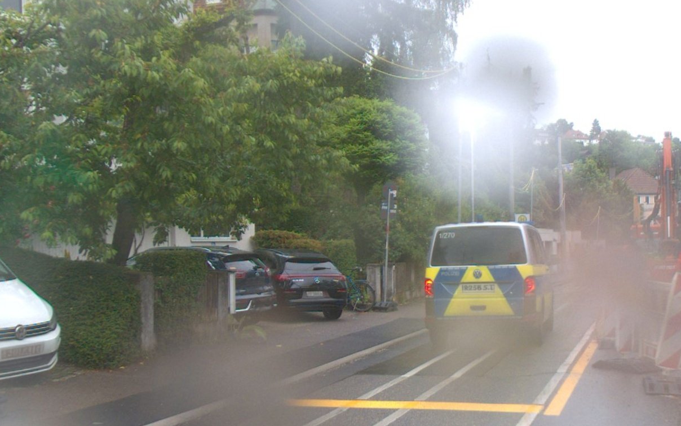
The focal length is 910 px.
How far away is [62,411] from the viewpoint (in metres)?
8.98

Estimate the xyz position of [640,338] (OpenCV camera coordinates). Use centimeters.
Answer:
(391, 156, 1161)

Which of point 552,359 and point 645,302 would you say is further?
point 552,359

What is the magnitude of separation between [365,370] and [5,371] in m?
4.45

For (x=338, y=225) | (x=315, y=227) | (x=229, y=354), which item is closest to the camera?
(x=229, y=354)

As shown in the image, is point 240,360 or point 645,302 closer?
point 645,302

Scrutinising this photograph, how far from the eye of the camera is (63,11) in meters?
11.5

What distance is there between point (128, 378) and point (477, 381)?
164 inches

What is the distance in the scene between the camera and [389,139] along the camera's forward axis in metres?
26.7

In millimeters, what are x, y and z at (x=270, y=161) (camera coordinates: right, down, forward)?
(-1027, -728, 13617)

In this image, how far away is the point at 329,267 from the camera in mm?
19324

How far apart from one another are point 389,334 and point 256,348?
3207 mm

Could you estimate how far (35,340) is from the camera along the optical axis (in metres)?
10.4

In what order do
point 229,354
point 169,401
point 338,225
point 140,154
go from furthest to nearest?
point 338,225
point 229,354
point 140,154
point 169,401

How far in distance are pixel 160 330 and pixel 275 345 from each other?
7.78 feet

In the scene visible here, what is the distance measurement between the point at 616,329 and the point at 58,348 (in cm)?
830

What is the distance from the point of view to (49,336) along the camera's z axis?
10.6 meters

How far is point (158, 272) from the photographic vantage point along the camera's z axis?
13657 mm

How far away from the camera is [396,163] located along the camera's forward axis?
85.4 ft

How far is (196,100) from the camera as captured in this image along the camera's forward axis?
36.7ft

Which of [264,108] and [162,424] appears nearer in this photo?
[162,424]

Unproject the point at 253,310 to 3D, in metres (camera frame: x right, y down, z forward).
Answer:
(-1.63, 1.74, 17.25)

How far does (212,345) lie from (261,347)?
0.77 m
